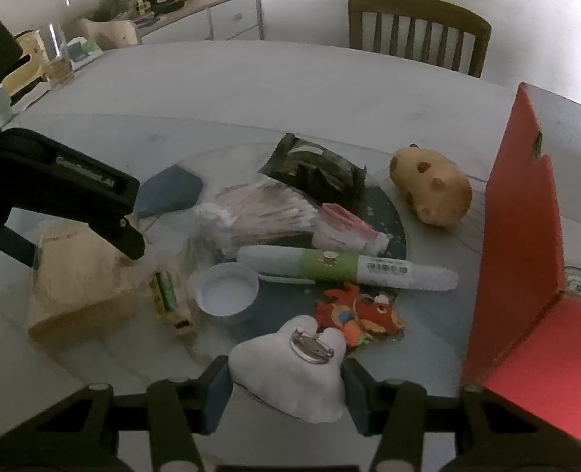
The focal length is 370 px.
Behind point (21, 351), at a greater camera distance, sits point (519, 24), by 62.2 centimeters.
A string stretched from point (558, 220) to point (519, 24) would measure 114.8 centimeters.
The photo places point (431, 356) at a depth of 19.5 centimeters.
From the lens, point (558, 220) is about 11.6 centimeters away.
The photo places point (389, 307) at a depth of 20.7 centimeters.
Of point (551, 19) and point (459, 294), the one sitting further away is point (551, 19).
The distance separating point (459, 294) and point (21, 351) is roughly 31.7 centimeters.
